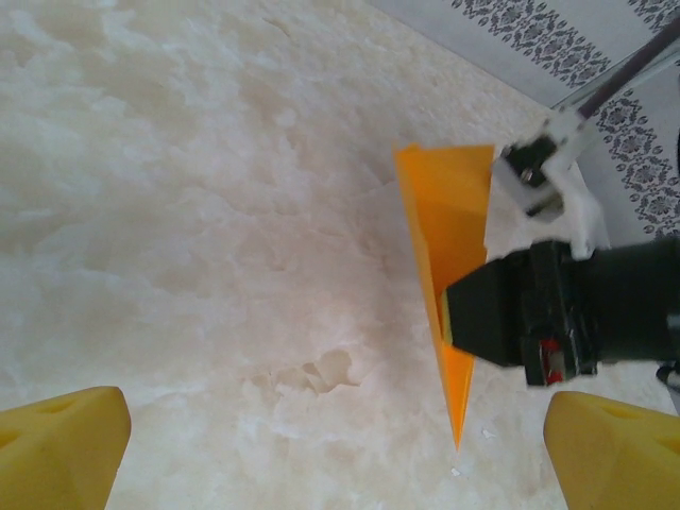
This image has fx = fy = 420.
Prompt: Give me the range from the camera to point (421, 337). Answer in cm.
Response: 34.1 centimetres.

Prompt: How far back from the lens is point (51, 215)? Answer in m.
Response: 0.216 metres.

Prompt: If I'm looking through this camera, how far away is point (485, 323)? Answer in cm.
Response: 22.5 centimetres.

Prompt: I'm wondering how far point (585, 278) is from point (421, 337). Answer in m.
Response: 0.161 metres.

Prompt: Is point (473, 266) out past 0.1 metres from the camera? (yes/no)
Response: Yes.

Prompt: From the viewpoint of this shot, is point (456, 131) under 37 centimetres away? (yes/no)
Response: No.

